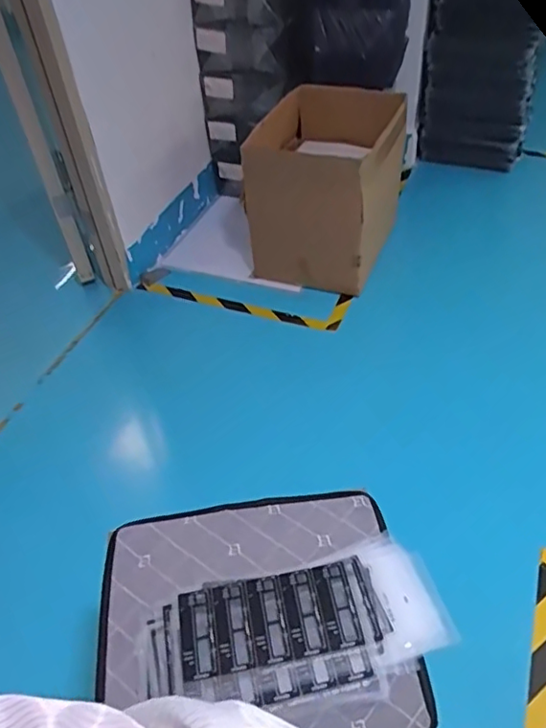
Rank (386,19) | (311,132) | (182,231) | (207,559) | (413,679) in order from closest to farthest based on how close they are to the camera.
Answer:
(413,679) → (207,559) → (386,19) → (311,132) → (182,231)

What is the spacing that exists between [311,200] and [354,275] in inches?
9.52

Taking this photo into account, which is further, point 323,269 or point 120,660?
point 323,269

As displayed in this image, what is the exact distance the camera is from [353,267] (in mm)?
1649

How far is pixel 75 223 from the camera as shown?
172.5cm

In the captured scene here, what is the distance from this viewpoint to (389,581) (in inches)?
24.32

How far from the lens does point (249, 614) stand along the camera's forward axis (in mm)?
601

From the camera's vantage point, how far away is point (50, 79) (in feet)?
3.83

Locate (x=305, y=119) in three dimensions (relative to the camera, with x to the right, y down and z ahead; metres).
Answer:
(0.101, -0.773, 1.836)

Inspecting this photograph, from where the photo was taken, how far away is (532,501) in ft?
7.41

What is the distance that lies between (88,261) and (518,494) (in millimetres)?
1797

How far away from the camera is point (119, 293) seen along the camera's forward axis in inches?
70.83

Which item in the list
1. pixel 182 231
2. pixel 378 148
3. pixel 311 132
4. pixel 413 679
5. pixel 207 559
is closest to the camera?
pixel 413 679

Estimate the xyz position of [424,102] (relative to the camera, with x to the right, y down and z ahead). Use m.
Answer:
(0.531, -0.916, 2.034)

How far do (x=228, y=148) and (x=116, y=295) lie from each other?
75.9 centimetres

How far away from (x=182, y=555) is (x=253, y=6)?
5.092ft

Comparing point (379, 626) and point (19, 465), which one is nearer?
point (379, 626)

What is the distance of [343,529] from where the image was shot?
69.1cm

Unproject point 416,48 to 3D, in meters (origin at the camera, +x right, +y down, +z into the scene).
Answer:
(0.455, -1.004, 1.849)

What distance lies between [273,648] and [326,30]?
5.431 ft

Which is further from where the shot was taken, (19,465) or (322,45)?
(322,45)

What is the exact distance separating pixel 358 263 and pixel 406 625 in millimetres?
1169

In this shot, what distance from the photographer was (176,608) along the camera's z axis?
0.61 m
